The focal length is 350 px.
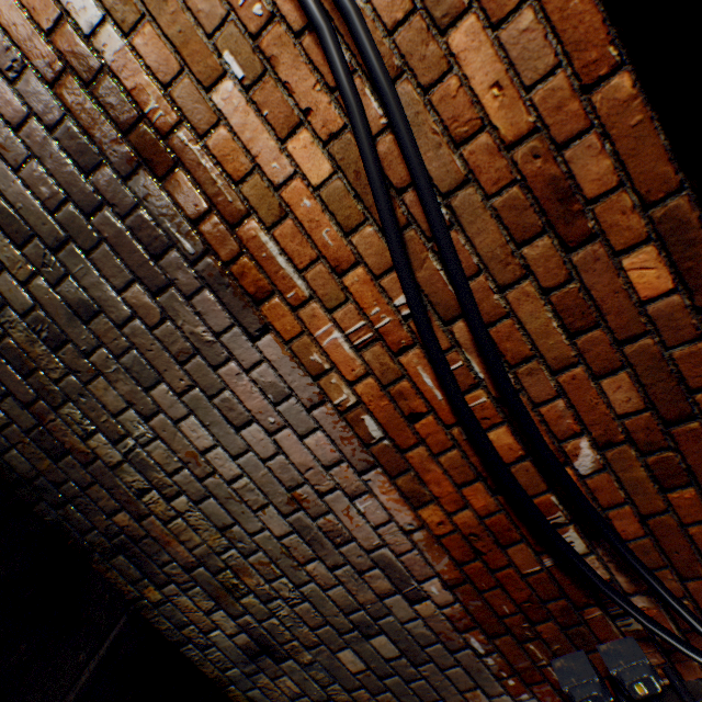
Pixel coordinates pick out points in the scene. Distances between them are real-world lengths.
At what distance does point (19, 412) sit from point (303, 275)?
1.28 m

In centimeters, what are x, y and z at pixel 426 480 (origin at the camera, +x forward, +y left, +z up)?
(128, -27, -47)

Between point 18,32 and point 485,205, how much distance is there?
4.64 ft

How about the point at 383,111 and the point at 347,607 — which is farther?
the point at 347,607

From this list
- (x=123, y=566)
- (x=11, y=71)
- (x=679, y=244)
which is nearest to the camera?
(x=679, y=244)

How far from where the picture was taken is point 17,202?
3.76ft

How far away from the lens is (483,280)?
3.37ft

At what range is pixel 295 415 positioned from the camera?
126 cm

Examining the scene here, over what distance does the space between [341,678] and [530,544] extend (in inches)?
44.1

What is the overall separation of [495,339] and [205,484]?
121cm

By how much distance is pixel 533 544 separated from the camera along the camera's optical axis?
1.30 meters

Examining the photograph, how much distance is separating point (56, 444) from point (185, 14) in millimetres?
1544

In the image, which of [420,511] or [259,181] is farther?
[420,511]

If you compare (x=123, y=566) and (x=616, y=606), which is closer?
(x=616, y=606)

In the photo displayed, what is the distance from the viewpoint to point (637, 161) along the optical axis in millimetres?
831

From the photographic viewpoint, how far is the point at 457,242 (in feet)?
3.30

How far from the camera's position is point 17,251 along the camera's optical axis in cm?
119

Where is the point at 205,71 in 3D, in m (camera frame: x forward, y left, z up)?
(0.97, 0.40, 0.77)

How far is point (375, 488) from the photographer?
132 centimetres

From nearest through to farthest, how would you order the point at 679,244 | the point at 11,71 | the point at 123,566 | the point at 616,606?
1. the point at 679,244
2. the point at 11,71
3. the point at 616,606
4. the point at 123,566

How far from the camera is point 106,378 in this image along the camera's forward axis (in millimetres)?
1302

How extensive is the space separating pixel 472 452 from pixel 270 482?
763 mm

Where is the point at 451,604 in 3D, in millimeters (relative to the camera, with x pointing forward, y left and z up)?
(1442, -412, -1043)
